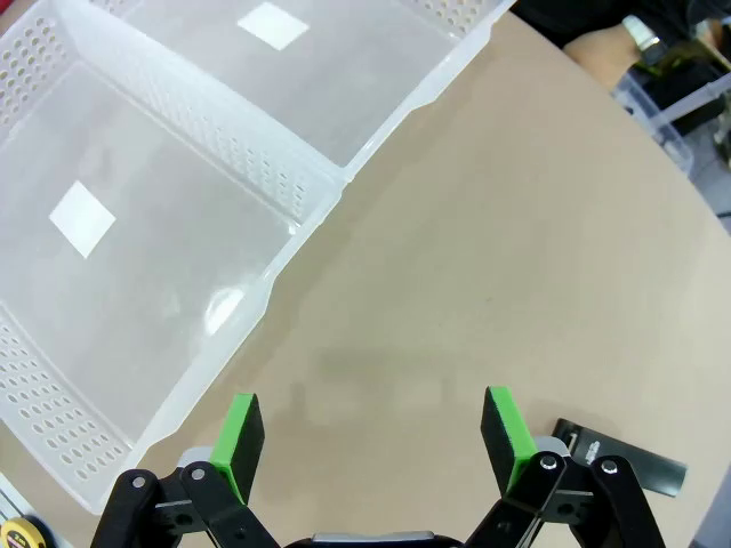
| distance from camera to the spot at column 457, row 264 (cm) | 27.9 |
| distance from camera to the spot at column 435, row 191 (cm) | 28.4 |
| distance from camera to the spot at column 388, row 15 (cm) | 29.9 |
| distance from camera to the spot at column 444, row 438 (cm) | 26.1 |
